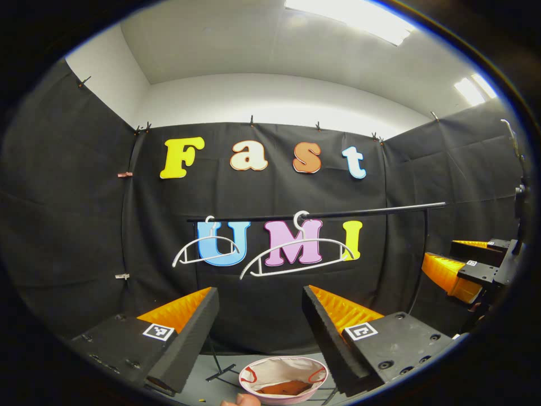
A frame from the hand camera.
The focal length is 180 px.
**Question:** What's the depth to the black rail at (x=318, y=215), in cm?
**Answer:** Around 50.3 cm.

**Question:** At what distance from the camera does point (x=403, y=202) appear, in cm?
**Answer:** Around 104.7 cm.

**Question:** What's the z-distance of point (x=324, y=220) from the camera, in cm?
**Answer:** Around 107.6 cm.

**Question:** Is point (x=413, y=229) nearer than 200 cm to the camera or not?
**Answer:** Yes.

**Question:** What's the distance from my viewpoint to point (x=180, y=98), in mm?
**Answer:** Around 1472 mm.

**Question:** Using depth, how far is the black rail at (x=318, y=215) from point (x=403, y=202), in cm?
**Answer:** Around 98.8 cm.

